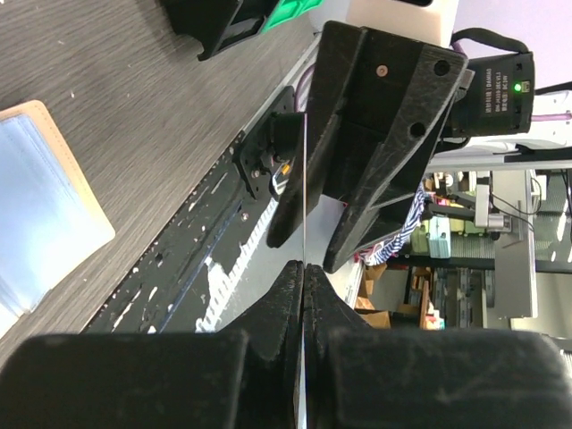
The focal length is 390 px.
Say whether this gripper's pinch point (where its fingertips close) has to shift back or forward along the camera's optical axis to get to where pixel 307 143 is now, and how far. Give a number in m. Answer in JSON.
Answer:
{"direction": "forward", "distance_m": 0.044}

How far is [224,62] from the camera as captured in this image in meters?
0.43

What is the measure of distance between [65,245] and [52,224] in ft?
0.05

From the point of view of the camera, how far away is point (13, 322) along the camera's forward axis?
223 mm

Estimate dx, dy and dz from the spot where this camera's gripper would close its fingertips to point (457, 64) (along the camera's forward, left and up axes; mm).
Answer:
(30, -75, 90)

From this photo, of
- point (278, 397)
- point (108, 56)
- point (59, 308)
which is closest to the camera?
point (278, 397)

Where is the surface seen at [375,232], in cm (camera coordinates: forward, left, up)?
(21.4, -5.0, -1.0)

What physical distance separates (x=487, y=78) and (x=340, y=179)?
0.12 m

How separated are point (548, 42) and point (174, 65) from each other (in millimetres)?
602

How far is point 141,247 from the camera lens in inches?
12.84

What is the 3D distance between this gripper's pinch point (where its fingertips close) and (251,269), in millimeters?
343

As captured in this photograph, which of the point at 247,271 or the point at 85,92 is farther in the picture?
the point at 247,271

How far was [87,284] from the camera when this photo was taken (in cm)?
27.9

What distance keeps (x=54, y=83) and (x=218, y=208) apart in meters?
0.20

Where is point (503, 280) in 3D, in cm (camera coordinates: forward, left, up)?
(90.3, -52.8, -15.9)

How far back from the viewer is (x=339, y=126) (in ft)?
0.69

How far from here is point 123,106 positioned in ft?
1.01

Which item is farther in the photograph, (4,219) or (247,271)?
(247,271)

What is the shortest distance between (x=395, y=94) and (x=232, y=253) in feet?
0.96

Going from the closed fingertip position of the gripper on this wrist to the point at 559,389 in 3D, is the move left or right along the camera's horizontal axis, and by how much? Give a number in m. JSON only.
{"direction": "right", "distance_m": 0.016}

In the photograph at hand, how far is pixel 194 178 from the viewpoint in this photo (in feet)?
1.27

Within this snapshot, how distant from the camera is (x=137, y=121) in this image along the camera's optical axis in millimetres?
322

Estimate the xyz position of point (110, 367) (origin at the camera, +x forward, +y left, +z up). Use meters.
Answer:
(0.032, 0.014, -0.013)

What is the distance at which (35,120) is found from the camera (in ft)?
0.77

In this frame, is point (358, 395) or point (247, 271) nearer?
point (358, 395)

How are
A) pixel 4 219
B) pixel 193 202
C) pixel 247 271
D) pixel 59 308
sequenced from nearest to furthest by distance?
pixel 4 219 → pixel 59 308 → pixel 193 202 → pixel 247 271

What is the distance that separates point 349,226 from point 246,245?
310 mm
